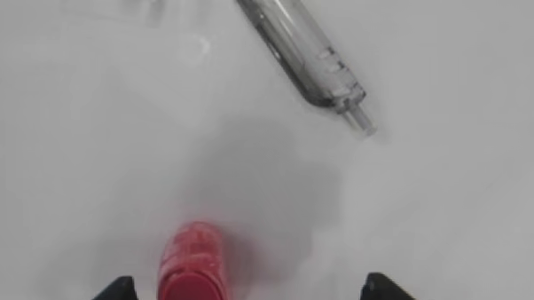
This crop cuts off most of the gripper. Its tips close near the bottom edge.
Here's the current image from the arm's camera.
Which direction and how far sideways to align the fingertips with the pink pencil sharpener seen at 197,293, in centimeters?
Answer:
1.4 cm left
